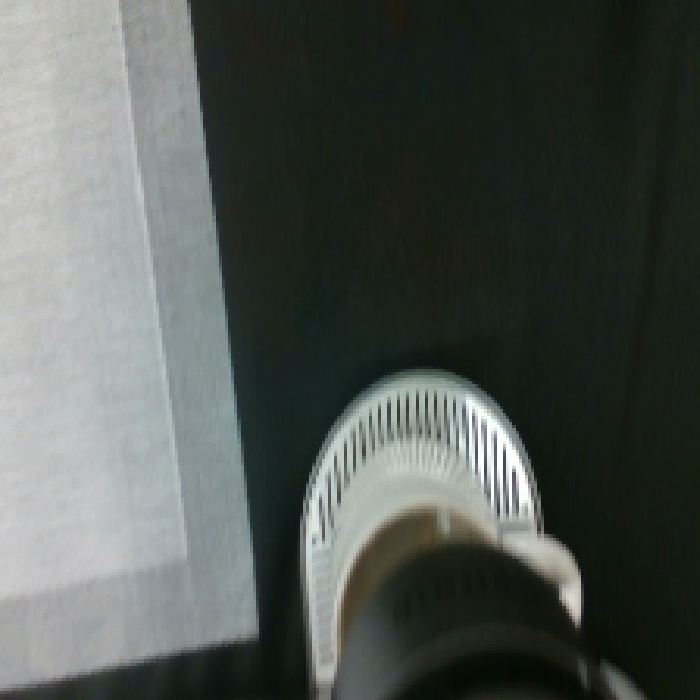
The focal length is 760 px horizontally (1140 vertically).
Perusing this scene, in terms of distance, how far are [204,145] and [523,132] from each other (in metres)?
0.196

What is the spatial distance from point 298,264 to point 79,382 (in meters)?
0.146

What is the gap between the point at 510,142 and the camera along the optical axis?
18.64 inches

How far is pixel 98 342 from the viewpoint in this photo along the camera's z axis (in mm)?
483

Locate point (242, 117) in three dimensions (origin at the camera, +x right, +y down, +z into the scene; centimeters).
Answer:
(-7.3, -9.5, 47.0)

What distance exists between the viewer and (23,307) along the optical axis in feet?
1.576

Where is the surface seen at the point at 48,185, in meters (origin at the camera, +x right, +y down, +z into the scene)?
(-0.191, -0.067, 0.473)

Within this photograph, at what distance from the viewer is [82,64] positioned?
0.466 m

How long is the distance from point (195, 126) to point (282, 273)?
79 mm

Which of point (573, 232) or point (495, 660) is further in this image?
point (573, 232)

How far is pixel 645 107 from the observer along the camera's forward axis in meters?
0.472

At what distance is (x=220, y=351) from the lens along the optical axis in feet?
1.590

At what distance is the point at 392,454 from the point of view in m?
0.456

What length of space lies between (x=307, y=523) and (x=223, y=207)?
14.0 centimetres

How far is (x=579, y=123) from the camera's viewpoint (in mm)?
473

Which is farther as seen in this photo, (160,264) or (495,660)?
(160,264)

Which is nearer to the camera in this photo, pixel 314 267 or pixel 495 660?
pixel 495 660

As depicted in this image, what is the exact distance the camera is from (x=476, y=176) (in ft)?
1.559

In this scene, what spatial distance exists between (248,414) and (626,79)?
271mm

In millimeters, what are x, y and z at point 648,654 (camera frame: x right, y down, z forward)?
(186, 132, 504)

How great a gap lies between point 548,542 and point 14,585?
336 millimetres
